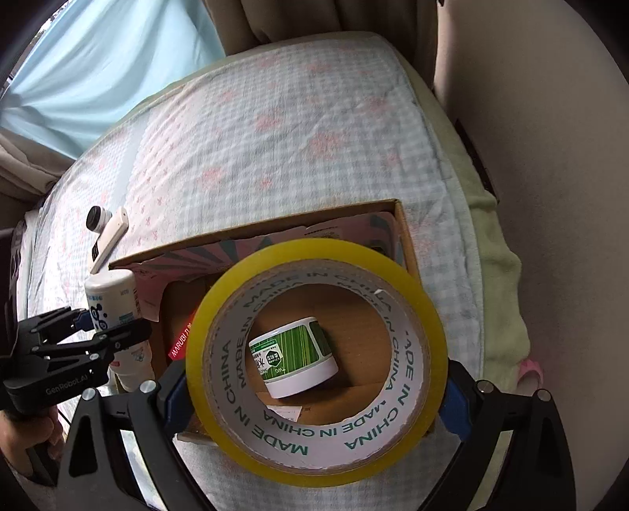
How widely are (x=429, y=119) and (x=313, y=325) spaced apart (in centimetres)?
31.8

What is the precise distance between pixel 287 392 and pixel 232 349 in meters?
0.106

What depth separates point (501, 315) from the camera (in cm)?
21.8

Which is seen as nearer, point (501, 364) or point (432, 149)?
point (501, 364)

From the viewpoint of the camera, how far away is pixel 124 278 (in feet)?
0.469

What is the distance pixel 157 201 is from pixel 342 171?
0.307 metres

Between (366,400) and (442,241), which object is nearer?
(366,400)

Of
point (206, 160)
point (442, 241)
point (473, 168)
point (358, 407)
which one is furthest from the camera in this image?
point (206, 160)

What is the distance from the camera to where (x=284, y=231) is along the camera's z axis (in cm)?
17.8

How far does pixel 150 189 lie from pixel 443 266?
469mm

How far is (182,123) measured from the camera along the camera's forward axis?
1.206 ft

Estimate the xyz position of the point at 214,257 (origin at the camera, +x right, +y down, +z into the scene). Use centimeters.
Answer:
(-9.7, -1.2, 22.0)

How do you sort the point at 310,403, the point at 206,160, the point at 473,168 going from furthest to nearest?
1. the point at 206,160
2. the point at 473,168
3. the point at 310,403

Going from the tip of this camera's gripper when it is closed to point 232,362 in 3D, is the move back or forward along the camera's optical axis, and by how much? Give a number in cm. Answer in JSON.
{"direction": "back", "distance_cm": 3.2}

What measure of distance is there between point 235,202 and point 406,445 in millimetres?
310

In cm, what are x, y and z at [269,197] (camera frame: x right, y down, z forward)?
(-5.6, -8.9, 28.9)

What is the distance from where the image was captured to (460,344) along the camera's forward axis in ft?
0.685

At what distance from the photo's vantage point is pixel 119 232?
1.109ft

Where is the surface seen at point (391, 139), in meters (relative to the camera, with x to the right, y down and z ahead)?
(0.100, -0.170, 0.274)

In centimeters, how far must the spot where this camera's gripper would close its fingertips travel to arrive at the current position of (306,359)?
6.7

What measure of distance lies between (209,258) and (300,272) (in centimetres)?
16.7

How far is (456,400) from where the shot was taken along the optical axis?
2.69 inches

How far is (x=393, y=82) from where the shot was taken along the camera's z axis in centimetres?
29.1

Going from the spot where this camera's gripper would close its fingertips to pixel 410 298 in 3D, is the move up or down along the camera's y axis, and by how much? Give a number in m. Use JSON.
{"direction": "up", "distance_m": 0.026}

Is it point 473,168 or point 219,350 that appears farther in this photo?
point 473,168

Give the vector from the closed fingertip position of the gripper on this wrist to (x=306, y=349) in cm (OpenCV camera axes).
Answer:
(-0.8, 2.8, 5.9)

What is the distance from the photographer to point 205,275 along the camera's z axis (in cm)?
27.5
